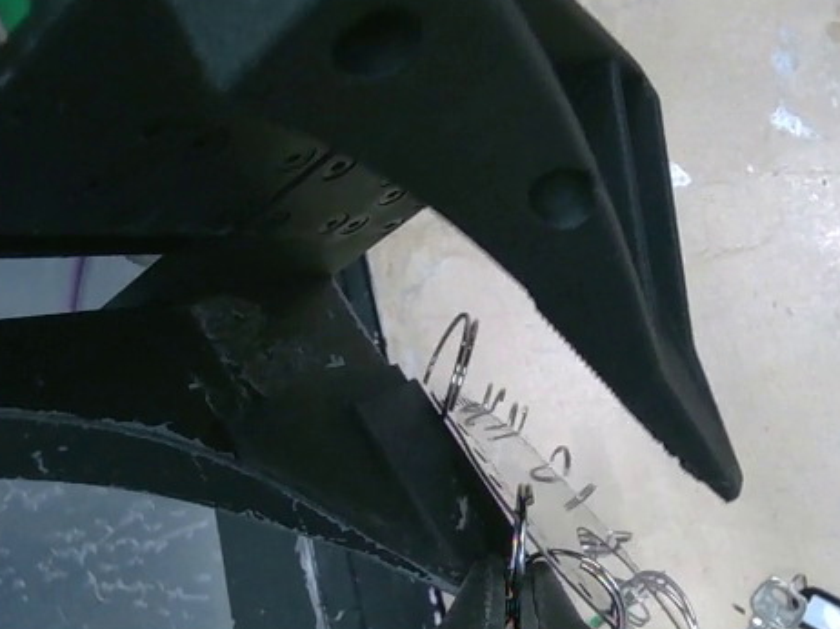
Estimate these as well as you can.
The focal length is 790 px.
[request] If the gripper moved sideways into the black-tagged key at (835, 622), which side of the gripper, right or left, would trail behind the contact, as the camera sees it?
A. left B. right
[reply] A.
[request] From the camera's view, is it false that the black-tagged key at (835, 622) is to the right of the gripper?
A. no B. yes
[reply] A.
